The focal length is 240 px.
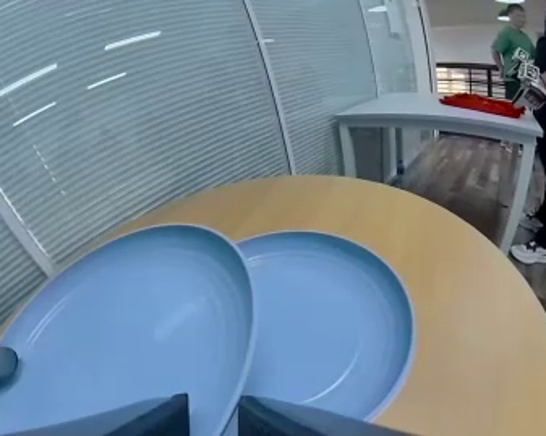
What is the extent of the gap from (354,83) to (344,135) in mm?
415

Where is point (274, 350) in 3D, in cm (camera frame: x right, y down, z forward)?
(0.6, 11.4, 19.5)

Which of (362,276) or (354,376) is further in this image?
(362,276)

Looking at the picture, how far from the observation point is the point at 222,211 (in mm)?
567

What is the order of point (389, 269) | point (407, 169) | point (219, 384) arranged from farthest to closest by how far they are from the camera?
point (407, 169) > point (389, 269) > point (219, 384)

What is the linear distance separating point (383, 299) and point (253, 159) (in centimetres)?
96.3

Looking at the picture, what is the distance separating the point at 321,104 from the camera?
1.385 metres

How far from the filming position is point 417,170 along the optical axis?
247.4 centimetres

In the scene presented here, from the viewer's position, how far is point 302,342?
0.210 meters

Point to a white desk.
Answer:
(436,115)

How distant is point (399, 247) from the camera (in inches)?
13.54

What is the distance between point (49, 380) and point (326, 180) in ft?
1.976

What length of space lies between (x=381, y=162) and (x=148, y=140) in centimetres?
184.7

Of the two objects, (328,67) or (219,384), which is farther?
(328,67)

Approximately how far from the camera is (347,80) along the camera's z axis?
5.071 ft

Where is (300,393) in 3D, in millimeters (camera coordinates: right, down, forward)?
(27, 129, 158)

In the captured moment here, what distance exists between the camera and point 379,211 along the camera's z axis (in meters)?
0.433

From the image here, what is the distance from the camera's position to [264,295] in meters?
0.243
